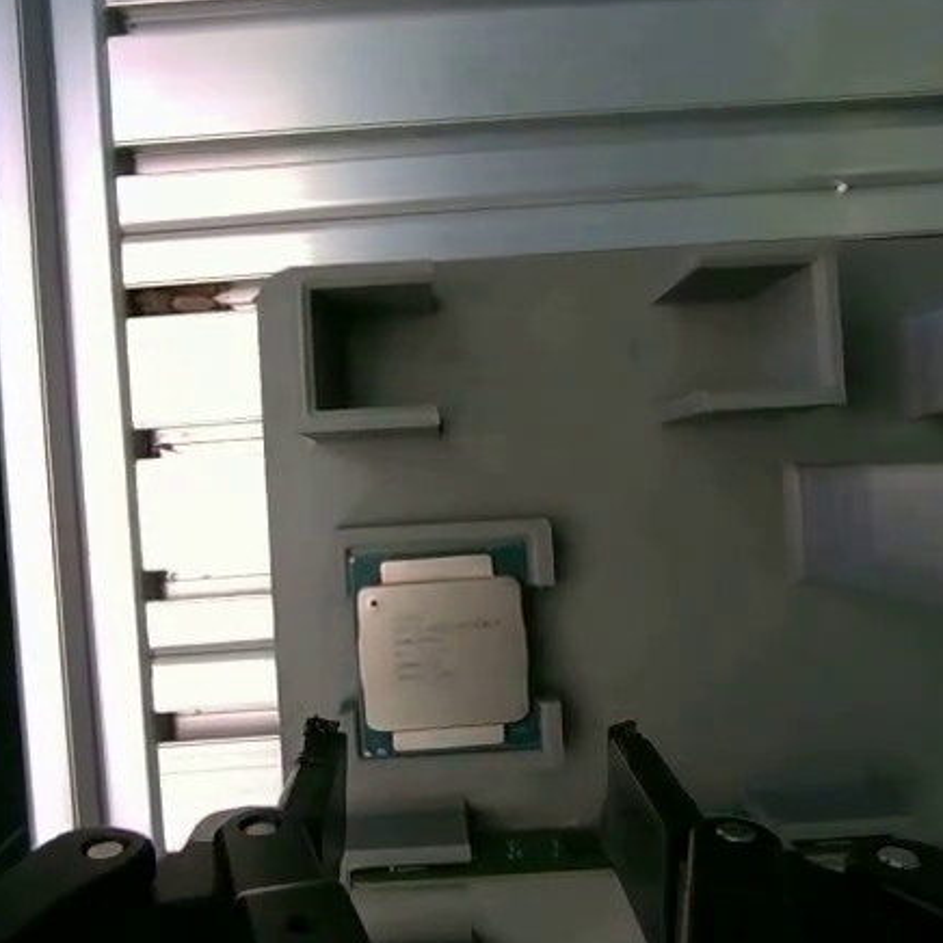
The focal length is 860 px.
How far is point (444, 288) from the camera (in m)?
0.231
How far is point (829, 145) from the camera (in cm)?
23.7
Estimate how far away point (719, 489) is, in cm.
23.0
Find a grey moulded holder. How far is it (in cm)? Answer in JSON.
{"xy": [334, 306], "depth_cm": 20.9}
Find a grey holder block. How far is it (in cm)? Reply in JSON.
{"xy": [786, 355], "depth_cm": 21.0}
